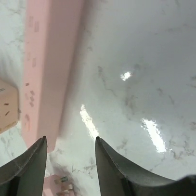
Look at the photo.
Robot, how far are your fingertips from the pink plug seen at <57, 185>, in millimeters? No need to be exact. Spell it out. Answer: One hundred twenty-four millimetres.
